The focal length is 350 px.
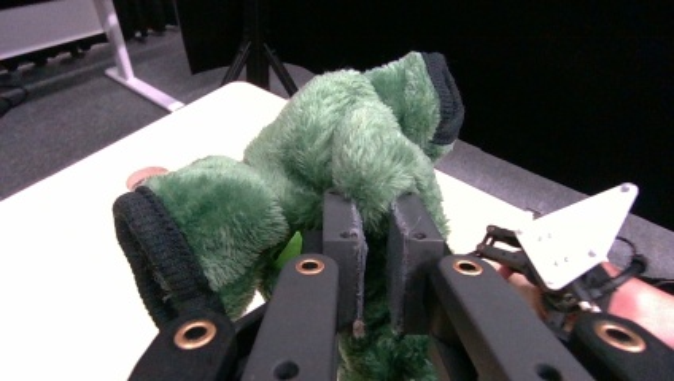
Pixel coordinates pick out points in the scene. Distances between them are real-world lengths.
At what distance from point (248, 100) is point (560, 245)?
46.4 cm

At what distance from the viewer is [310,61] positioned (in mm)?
1532

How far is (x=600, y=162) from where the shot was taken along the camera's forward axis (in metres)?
1.181

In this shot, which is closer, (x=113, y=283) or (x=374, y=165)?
(x=374, y=165)

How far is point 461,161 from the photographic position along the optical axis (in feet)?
4.741

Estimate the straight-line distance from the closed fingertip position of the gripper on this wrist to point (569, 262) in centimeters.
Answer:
20.6

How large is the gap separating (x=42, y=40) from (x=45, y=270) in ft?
5.080

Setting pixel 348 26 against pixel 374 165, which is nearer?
pixel 374 165

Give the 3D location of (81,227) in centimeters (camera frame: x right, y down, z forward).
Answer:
(-26.5, 3.8, 35.5)

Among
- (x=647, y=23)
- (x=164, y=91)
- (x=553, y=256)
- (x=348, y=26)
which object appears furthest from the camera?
(x=164, y=91)

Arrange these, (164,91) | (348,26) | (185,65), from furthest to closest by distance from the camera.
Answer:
(185,65) > (164,91) > (348,26)

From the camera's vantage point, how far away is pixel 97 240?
0.347 metres

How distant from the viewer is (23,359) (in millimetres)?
267

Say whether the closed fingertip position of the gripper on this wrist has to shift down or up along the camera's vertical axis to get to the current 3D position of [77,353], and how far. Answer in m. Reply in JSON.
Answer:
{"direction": "down", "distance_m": 0.123}

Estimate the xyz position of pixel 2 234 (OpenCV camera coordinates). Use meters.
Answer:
(-0.330, 0.043, 0.338)

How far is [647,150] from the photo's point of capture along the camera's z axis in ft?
3.555

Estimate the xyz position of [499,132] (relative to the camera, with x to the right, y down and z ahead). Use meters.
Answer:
(0.613, -0.220, 1.297)

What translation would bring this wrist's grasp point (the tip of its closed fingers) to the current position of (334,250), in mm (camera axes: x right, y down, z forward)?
(-10, 6, -35)

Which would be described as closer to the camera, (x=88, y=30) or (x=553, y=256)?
(x=553, y=256)

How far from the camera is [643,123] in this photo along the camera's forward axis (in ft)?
3.436

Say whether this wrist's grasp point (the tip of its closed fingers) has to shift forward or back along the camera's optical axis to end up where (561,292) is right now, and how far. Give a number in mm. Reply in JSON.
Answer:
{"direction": "forward", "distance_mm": 152}

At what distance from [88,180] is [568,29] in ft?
4.030

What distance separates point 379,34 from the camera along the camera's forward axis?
129.3 centimetres

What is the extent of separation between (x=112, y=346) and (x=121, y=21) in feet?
7.272

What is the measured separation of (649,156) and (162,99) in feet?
6.332

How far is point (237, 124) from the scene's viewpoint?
1.658 feet

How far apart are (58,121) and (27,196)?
1421mm
